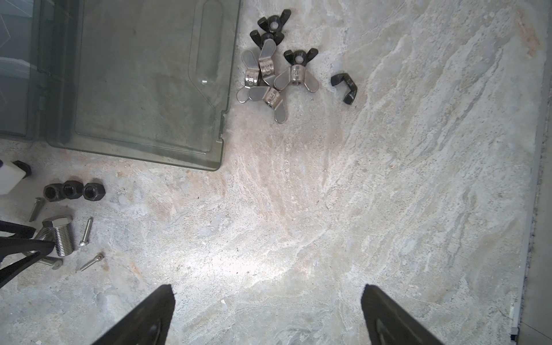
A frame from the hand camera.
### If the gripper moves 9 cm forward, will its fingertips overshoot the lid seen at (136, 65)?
Nope.

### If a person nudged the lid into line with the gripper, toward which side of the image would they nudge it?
Right.

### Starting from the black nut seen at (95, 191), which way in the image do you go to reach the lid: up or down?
Up.

